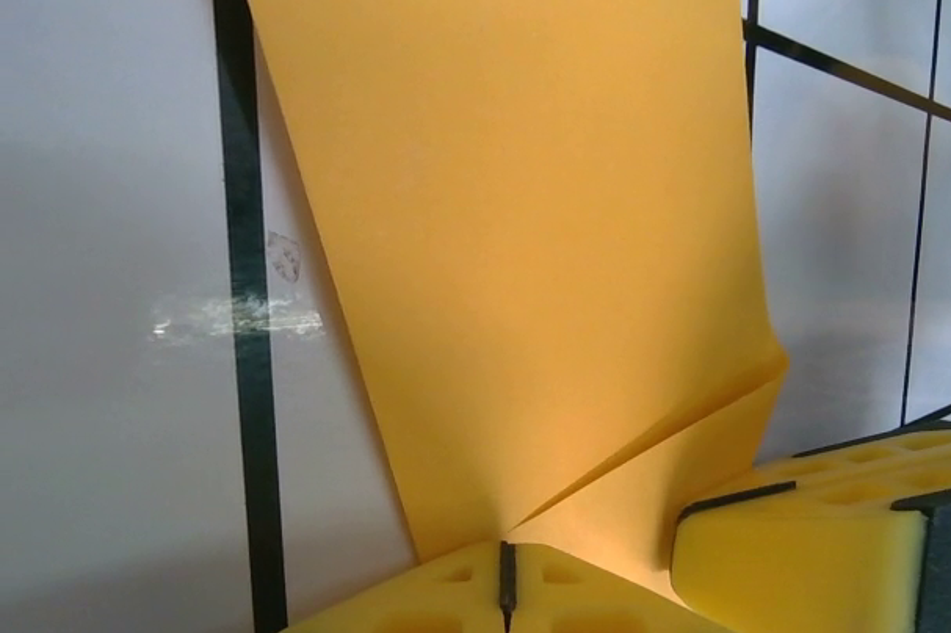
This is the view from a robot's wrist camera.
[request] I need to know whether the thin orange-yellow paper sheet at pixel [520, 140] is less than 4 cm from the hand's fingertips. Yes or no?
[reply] no
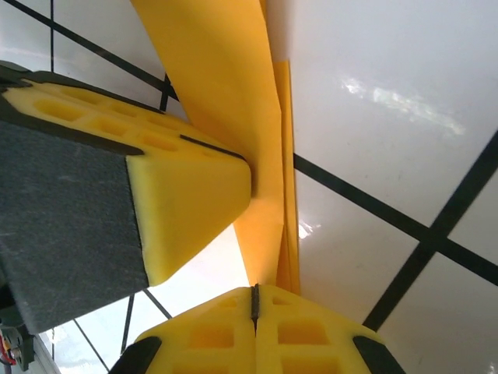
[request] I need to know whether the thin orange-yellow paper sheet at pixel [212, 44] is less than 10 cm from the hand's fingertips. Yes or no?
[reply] yes
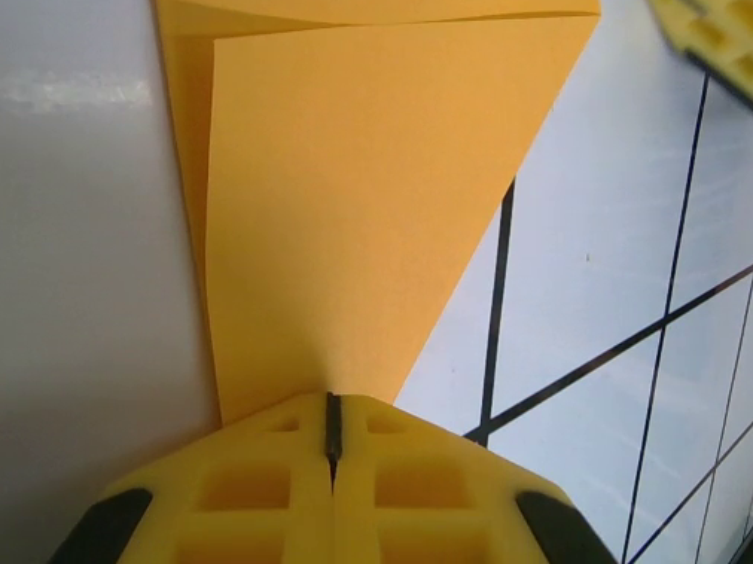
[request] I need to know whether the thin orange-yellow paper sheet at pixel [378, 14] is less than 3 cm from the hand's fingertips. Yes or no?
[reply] no
